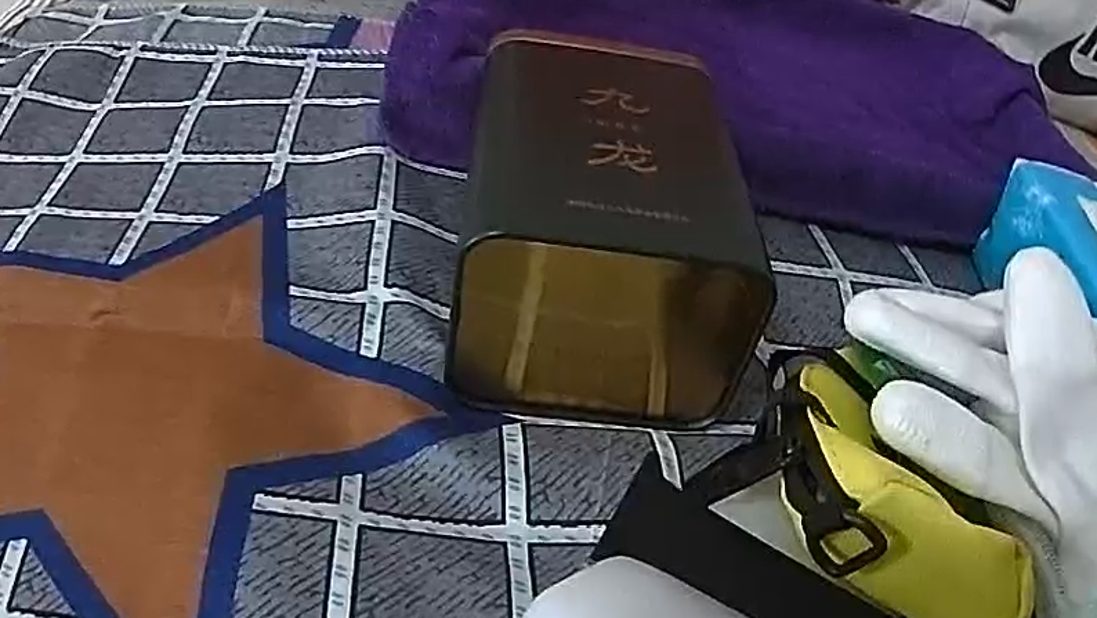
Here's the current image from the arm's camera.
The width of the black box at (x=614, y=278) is 7.3 centimetres.
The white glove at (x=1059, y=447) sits 17.3 centimetres from the camera.
